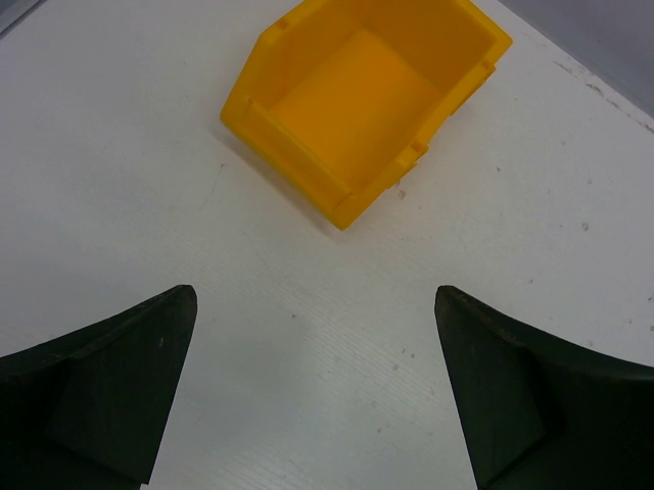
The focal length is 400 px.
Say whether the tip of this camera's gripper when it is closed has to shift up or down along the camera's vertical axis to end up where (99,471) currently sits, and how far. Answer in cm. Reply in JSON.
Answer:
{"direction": "down", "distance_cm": 2.7}

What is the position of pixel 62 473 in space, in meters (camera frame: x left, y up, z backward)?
(0.055, -0.046, -0.080)

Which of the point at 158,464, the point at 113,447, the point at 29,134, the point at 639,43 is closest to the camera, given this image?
the point at 113,447

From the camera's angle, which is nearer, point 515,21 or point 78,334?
point 78,334

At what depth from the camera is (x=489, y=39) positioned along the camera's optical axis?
286 mm

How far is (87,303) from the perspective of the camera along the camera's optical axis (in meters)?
0.258

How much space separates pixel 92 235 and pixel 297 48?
190mm

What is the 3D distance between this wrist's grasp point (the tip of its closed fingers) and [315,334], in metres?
0.143

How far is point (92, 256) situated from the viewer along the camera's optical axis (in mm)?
264

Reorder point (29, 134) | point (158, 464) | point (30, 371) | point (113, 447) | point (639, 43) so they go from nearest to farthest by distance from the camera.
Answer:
point (30, 371) → point (113, 447) → point (158, 464) → point (29, 134) → point (639, 43)

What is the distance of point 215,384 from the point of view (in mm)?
265

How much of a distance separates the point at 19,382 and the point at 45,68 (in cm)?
30.6

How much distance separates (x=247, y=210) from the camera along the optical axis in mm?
294

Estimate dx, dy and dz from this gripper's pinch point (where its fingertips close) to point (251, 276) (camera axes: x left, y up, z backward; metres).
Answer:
(0.050, 0.004, -0.137)

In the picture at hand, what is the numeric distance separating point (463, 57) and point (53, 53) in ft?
1.012

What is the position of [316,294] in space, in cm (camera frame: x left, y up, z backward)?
(1.3, -3.4, -29.3)

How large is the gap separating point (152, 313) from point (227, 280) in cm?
16.5

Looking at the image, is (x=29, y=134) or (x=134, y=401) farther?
(x=29, y=134)

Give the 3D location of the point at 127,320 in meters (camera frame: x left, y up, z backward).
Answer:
(0.056, -0.020, -0.107)

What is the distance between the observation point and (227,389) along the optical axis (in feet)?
0.873

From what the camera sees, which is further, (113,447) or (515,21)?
(515,21)

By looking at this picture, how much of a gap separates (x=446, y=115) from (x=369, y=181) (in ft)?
0.217

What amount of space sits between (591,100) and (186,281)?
0.419m

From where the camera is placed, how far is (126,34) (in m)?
0.302

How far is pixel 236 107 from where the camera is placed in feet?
0.876

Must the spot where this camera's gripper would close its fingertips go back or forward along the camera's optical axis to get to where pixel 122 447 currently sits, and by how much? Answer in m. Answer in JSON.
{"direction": "back", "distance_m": 0.049}

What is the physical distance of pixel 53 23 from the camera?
0.961ft
